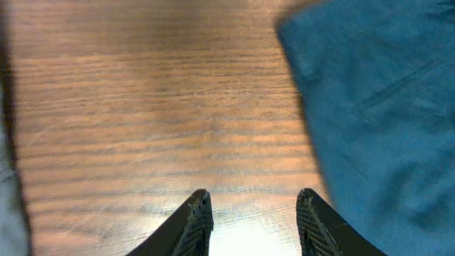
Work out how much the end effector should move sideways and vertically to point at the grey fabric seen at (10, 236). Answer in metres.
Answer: 0.162 to the left and 0.081 down
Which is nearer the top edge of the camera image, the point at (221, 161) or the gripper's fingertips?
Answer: the point at (221, 161)
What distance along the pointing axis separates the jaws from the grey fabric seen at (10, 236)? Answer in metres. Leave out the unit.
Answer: 0.049
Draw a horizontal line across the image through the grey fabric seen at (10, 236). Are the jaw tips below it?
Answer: no
